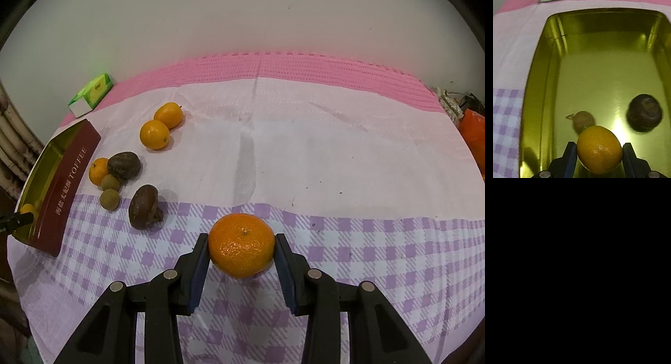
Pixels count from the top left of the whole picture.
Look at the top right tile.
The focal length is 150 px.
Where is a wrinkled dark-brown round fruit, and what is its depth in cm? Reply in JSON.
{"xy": [644, 113], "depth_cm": 14.4}
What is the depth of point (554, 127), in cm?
16.5
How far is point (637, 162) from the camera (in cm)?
8.9
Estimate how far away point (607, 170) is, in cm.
10.9
